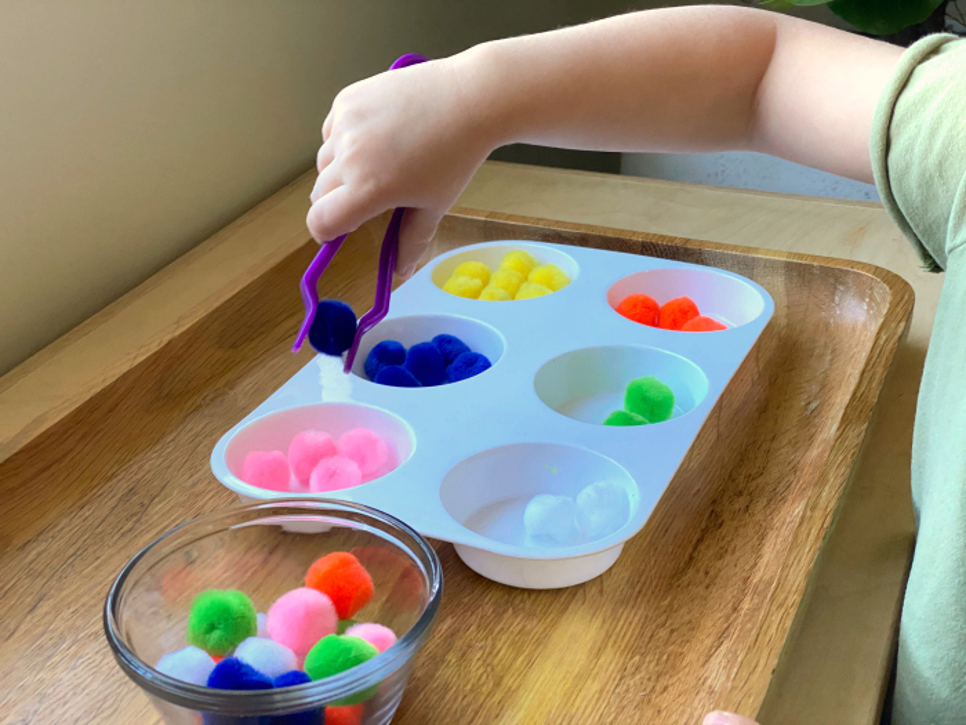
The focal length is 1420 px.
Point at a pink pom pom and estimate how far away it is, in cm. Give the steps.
Position in the image: (301, 619)
Opposite edges: (268, 633), (334, 606)
Span in pixels = sqrt((334 - 268)^2 + (633 - 606)^2) = 71 px
Real span: about 2.4 cm
Distance = focal length * real span / span in pixels = 1420 * 2.4 / 71 = 48.0 cm
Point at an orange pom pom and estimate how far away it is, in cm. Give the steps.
Position in the image: (341, 582)
Opposite edges: (319, 559), (365, 605)
Span in pixels = sqrt((365 - 319)^2 + (605 - 559)^2) = 65 px
Real span: about 2.3 cm
Distance = focal length * real span / span in pixels = 1420 * 2.3 / 65 = 50.2 cm
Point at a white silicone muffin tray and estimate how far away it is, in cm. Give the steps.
Position in the image: (522, 406)
Opposite edges: (228, 485), (766, 323)
Span in pixels = sqrt((766 - 228)^2 + (485 - 323)^2) = 562 px
Real span: about 24.3 cm
Distance = focal length * real span / span in pixels = 1420 * 24.3 / 562 = 61.4 cm
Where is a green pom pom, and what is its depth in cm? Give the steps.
Position in the image: (340, 662)
Opposite edges: (315, 645), (378, 687)
Span in pixels = sqrt((378 - 315)^2 + (687 - 645)^2) = 76 px
Real span: about 2.5 cm
Distance = focal length * real span / span in pixels = 1420 * 2.5 / 76 = 46.7 cm
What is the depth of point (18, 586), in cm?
54.2
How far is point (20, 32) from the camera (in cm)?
65.2
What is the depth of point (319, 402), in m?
0.615
